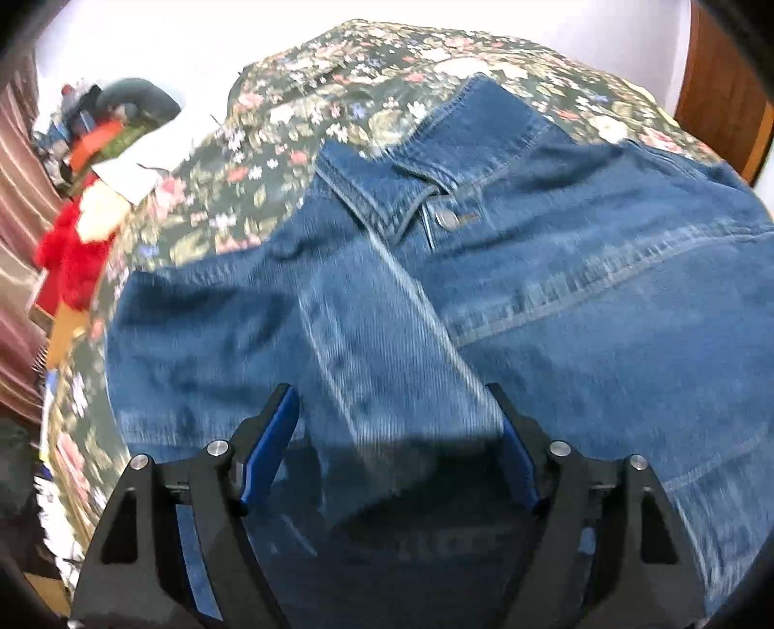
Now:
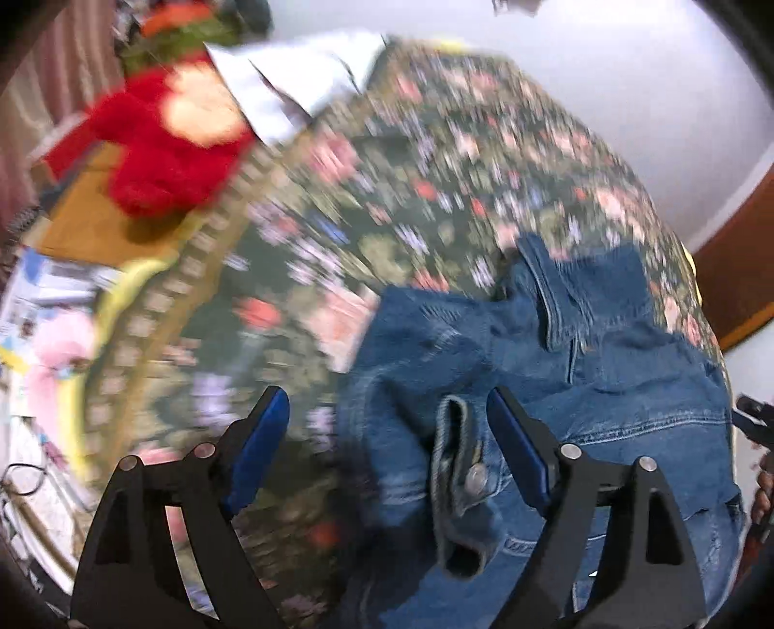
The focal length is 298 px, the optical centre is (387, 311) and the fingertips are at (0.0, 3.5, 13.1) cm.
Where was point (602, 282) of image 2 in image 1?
[452, 136]
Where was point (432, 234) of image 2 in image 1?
[243, 206]
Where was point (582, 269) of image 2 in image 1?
[422, 139]
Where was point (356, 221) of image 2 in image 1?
[174, 234]
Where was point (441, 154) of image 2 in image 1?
[255, 136]
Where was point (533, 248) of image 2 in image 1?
[322, 154]
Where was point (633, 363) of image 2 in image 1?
[557, 206]
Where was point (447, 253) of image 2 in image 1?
[263, 214]
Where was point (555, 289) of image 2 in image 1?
[361, 176]
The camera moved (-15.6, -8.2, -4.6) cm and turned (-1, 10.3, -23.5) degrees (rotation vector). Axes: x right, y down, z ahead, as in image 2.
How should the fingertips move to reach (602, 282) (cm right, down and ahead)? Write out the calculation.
In image 1: (452, 136)
Lens distortion: too large to triangulate
Depth by eye ≈ 24.6 cm
Right of the camera ≈ 22.0 cm
Down from the camera ≈ -3.0 cm
From the fingertips = (right, down, depth) − fingertips = (22.0, -3.0, 24.6) − (0.0, 3.5, 13.1) = (22.0, -6.5, 11.5) cm
Between the fingers? no
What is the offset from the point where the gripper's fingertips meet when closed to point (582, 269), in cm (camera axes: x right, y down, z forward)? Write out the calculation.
In image 1: (422, 139)
Lens distortion: too large to triangulate
Depth by eye ≈ 25.6 cm
Right of the camera ≈ 20.0 cm
Down from the camera ≈ -4.3 cm
From the fingertips = (right, down, depth) − fingertips = (20.0, -4.3, 25.6) − (0.0, 3.5, 13.1) = (20.0, -7.8, 12.5) cm
Between the fingers? no
